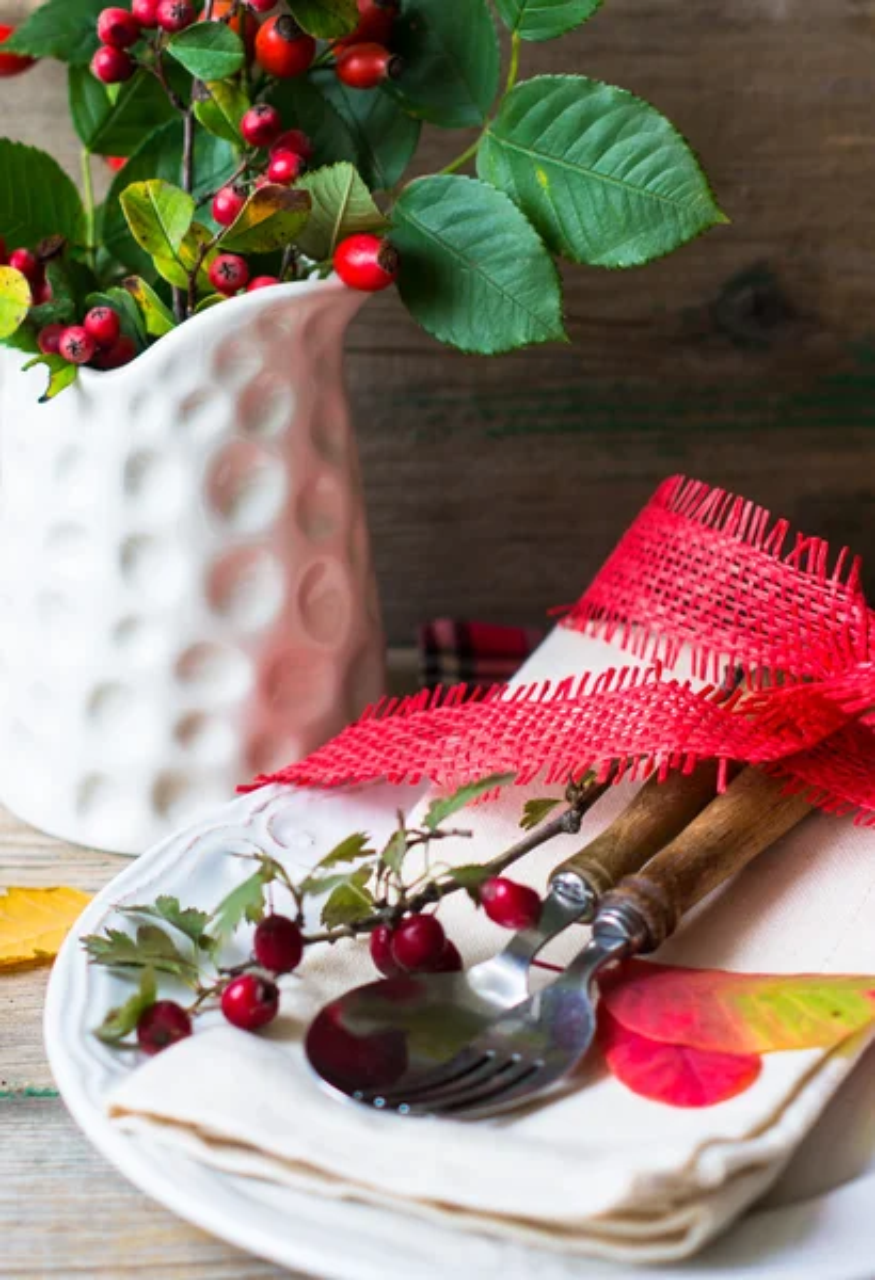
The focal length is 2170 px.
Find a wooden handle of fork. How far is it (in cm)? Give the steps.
Pixel: (709, 852)
Opposite edges: (639, 912), (784, 786)
Apparent size = sqrt((784 - 639)^2 + (912 - 786)^2) = 192 px
Actual size: about 4.6 cm
Depth = focal length * actual size / apparent size = 2170 * 4.6 / 192 = 52.0 cm
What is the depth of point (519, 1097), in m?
0.451
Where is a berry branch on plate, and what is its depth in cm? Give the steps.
Pixel: (344, 916)
Opposite edges: (97, 1031), (605, 784)
Apparent size = sqrt((605 - 97)^2 + (1031 - 784)^2) = 565 px
Actual size: about 13.0 cm
Depth = focal length * actual size / apparent size = 2170 * 13.0 / 565 = 49.9 cm
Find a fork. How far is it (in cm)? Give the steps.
Pixel: (613, 939)
Opposite edges: (404, 1114), (780, 786)
Apparent size = sqrt((780 - 404)^2 + (1114 - 786)^2) = 499 px
Actual size: about 11.1 cm
Depth = focal length * actual size / apparent size = 2170 * 11.1 / 499 = 48.3 cm
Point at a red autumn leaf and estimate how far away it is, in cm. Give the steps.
Pixel: (675, 1067)
Opposite edges: (605, 1050), (750, 1086)
Apparent size = sqrt((750 - 605)^2 + (1086 - 1050)^2) = 149 px
Actual size: about 3.1 cm
Depth = focal length * actual size / apparent size = 2170 * 3.1 / 149 = 45.1 cm
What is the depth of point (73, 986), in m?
0.497
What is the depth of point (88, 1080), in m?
0.467
